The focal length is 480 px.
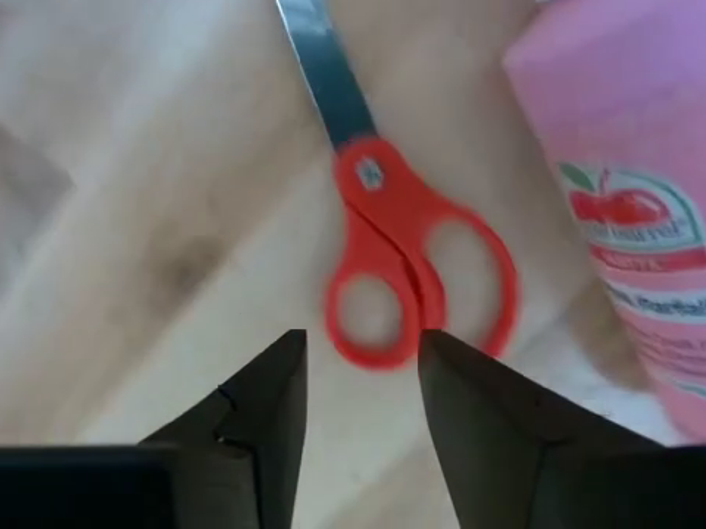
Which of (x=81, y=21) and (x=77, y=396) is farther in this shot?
(x=77, y=396)

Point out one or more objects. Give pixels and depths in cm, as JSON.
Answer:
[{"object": "red-handled scissors", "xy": [390, 265], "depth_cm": 13.6}]

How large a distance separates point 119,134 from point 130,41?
22 millimetres

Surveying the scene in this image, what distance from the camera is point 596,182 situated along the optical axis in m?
0.104

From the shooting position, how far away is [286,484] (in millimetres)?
77

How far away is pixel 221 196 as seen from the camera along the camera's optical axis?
126 mm

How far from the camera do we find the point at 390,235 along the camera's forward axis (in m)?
0.133

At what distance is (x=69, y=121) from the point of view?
0.115 meters

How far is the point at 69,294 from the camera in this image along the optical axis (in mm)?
130

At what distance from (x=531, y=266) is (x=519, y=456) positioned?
88 mm

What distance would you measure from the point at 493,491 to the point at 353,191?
80 mm

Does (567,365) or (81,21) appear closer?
(81,21)

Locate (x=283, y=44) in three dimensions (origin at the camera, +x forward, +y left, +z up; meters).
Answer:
(0.115, 0.017, 0.054)

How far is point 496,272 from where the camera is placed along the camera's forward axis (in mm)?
143

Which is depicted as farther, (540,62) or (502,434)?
(540,62)

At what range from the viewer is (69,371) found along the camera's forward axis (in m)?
0.138

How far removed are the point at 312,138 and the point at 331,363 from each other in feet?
0.222

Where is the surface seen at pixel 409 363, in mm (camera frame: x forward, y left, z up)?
(150, -18, -31)
